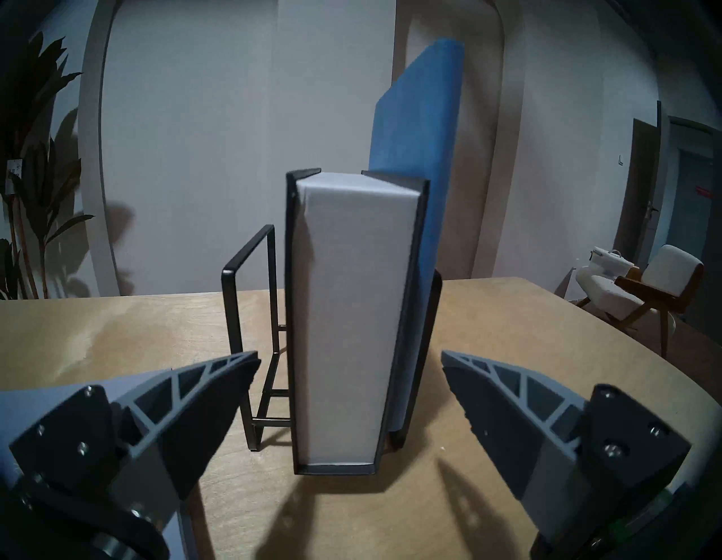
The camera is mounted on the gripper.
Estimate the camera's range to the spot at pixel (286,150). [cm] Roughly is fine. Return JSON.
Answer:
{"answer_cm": 110}
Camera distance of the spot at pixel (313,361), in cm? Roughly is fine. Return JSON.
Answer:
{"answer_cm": 11}
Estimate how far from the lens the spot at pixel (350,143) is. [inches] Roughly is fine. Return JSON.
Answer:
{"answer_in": 46}
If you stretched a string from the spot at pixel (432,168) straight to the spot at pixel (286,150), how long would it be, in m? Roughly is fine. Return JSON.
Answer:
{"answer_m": 1.14}
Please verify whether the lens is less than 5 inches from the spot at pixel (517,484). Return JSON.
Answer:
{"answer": true}
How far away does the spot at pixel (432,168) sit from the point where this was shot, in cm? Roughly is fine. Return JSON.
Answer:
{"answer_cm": 11}
